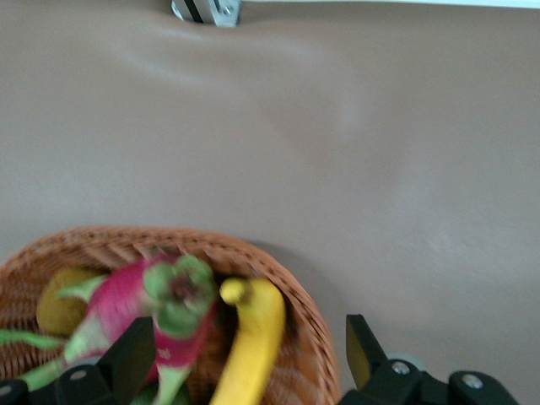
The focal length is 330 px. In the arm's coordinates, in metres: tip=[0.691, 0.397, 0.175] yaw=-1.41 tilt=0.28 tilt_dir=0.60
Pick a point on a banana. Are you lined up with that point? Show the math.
Banana: at (257, 299)
Spot straight below the gripper: (273, 294)
Error right in the image ≈ -0.013 m
Error up in the image ≈ -0.004 m
Image right, in the arm's axes = (cos(yaw), sin(yaw)) = (cos(-1.41), sin(-1.41)) = (0.160, -0.987)
Image up, in the arm's axes = (-sin(yaw), cos(yaw)) = (0.987, 0.160)
Move = error right × image right + error up × image up = -0.013 × (0.160, -0.987) + (-0.004) × (0.987, 0.160) = (-0.006, 0.012) m
New position = tip + move = (0.691, 0.397) + (-0.006, 0.012) = (0.685, 0.409) m
Distance to move = √((-0.006)² + 0.012²) = 0.013 m
Lined up (within 0.02 m)? 0.013 < 0.02, so yes
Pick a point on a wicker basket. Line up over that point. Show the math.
Wicker basket: at (305, 375)
Spot straight below the gripper: (273, 294)
Error right in the image ≈ 0.023 m
Error up in the image ≈ -0.069 m
Image right, in the arm's axes = (cos(yaw), sin(yaw)) = (cos(-1.41), sin(-1.41)) = (0.160, -0.987)
Image up, in the arm's axes = (-sin(yaw), cos(yaw)) = (0.987, 0.160)
Move = error right × image right + error up × image up = 0.023 × (0.160, -0.987) + (-0.069) × (0.987, 0.160) = (-0.064, -0.034) m
New position = tip + move = (0.691, 0.397) + (-0.064, -0.034) = (0.627, 0.363) m
Distance to move = √((-0.064)² + (-0.034)²) = 0.072 m
Lined up before moving (within 0.02 m)? 0.072 ≥ 0.02, so no
